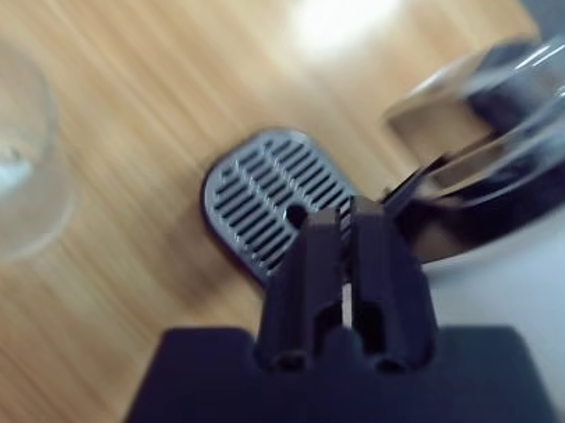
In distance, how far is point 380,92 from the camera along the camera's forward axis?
0.319 metres

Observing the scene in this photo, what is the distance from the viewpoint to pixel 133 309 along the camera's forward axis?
223 millimetres

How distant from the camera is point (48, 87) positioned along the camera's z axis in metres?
0.243

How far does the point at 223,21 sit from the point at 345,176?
0.433 ft

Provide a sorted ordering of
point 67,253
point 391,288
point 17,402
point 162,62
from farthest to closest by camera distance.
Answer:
point 162,62 → point 67,253 → point 17,402 → point 391,288

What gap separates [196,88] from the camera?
0.886ft

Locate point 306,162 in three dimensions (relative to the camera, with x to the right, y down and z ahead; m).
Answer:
(0.015, -0.031, 0.262)

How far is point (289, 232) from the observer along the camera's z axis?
0.821 feet

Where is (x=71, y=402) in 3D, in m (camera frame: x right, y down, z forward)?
(-0.097, 0.089, 0.203)

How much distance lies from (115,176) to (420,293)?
0.669 ft

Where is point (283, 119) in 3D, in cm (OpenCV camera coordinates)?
(0.1, -6.2, 28.4)

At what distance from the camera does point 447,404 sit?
46mm

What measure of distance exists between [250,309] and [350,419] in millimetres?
199

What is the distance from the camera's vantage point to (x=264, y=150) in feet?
0.835

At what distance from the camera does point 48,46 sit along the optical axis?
0.819ft

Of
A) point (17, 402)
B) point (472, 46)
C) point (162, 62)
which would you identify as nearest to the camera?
point (17, 402)

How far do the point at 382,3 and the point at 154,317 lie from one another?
0.300 metres

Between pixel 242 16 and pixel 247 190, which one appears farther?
pixel 242 16

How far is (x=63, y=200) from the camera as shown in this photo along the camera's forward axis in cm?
22.9

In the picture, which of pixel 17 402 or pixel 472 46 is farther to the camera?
pixel 472 46

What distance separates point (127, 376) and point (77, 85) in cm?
15.8

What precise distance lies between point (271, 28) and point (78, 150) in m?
0.153

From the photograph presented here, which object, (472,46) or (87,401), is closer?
(87,401)
